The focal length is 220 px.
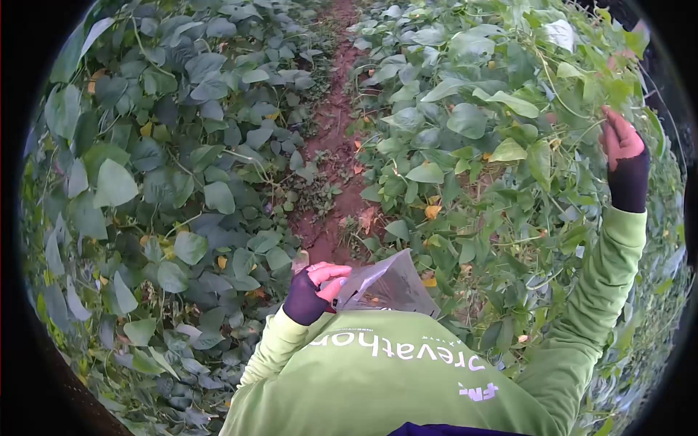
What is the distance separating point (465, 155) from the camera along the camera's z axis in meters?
0.515

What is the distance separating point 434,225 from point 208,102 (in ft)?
2.972

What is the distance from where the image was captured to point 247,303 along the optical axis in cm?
91.3

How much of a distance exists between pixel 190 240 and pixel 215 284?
0.428m

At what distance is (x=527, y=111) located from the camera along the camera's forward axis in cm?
23.8

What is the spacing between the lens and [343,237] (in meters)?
1.395

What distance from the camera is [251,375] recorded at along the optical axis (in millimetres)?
287

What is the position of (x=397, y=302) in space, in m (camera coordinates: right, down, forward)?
(0.116, 0.280, 0.667)

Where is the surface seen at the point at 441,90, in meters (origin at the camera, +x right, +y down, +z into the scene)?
(0.194, -0.304, 0.455)

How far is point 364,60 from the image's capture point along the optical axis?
1316 millimetres

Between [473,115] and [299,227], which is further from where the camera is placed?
[299,227]

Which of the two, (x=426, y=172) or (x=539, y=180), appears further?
(x=426, y=172)

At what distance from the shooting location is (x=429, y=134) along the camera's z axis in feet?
1.808

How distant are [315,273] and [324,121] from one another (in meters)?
1.538

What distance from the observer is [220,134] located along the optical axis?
28.74 inches

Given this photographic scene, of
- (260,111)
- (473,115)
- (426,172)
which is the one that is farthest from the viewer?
(260,111)

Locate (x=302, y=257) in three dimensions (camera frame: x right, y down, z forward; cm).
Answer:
(-33.1, 23.7, 119.8)

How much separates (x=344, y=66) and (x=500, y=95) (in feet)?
6.918

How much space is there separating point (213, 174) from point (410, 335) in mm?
742

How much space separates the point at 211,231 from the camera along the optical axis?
0.613 meters

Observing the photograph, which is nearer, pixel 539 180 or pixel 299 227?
pixel 539 180

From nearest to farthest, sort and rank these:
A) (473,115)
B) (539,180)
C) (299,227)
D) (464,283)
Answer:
(539,180) → (473,115) → (464,283) → (299,227)

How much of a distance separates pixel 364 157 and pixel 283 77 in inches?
25.87
